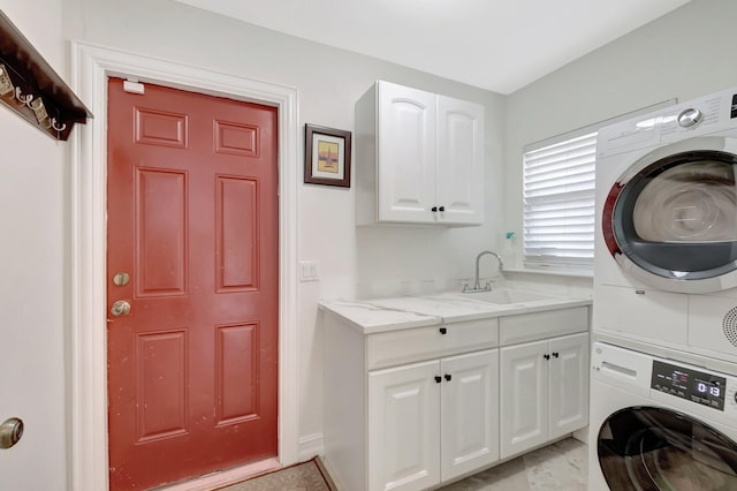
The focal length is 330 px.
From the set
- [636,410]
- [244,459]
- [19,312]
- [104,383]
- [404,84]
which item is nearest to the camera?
[19,312]

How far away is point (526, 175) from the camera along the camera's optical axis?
2488 millimetres

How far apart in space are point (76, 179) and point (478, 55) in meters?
2.27

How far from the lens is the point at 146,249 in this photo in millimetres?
1587

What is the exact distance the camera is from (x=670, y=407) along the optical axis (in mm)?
1090

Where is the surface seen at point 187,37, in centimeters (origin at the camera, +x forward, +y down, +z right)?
(162, -103, -90)

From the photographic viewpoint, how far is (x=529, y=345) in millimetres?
1778

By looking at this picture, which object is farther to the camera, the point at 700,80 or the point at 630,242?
the point at 700,80

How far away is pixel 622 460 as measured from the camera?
1.22 metres

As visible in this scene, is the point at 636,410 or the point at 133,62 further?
the point at 133,62

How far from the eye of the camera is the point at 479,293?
234 centimetres

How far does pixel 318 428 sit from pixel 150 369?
953mm

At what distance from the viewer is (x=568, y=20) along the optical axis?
1.75 metres

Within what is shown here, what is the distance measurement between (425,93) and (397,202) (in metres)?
0.66

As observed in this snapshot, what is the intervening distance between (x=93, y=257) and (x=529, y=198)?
2.67 metres

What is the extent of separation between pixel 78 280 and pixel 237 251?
663 mm

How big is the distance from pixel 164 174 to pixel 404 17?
1475 mm

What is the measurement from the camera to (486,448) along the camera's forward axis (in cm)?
165

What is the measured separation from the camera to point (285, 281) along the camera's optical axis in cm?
180

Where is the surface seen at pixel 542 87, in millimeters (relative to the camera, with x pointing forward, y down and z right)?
(2348, -1139, 1255)

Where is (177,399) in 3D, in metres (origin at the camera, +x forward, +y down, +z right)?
(1.65, 0.78, -0.97)

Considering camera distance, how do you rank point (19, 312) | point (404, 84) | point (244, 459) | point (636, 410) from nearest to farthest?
1. point (19, 312)
2. point (636, 410)
3. point (244, 459)
4. point (404, 84)

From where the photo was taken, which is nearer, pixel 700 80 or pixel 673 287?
pixel 673 287
